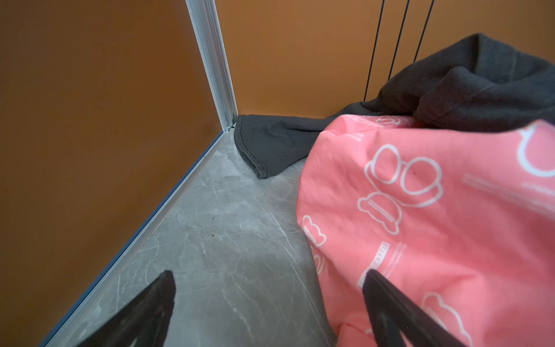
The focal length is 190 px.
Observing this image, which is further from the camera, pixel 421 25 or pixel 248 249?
pixel 421 25

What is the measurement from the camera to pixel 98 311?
20.6 centimetres

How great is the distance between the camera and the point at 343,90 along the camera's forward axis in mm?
431

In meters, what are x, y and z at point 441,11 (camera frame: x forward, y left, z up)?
(0.316, -0.278, 0.242)

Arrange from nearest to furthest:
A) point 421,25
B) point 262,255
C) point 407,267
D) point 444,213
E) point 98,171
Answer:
point 444,213 → point 407,267 → point 262,255 → point 98,171 → point 421,25

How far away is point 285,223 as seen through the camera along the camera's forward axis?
259 mm

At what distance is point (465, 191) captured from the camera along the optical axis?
0.091 metres

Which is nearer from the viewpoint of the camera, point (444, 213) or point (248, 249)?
point (444, 213)

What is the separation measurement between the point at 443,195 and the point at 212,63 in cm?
48.4

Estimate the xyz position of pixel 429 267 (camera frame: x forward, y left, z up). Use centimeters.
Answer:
(12.7, -10.4, -6.0)

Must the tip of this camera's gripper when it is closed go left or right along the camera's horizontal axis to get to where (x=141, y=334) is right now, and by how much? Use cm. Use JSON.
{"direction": "left", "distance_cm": 4.6}

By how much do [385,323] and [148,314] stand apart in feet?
0.313

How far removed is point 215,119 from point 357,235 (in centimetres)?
45.0

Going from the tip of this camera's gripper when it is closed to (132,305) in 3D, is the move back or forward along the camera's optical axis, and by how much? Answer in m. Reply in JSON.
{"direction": "back", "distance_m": 0.025}

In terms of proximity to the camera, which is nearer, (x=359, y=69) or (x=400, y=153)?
(x=400, y=153)

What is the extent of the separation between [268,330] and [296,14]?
0.464m

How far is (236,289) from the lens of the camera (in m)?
0.207

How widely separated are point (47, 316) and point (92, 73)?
282 mm

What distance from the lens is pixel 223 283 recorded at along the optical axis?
0.700ft

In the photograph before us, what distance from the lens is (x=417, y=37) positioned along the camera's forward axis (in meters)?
0.344

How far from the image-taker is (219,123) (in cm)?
53.2

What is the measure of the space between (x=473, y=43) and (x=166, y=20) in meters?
0.419

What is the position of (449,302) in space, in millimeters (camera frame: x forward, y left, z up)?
(111, -102, -71)

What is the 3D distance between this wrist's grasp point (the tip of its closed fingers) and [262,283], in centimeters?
13.1

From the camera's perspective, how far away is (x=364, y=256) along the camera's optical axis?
0.500 ft

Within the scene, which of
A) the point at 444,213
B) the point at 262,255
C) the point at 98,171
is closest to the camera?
the point at 444,213

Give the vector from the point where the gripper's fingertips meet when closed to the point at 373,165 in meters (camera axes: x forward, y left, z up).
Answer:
(0.027, -0.065, 0.053)
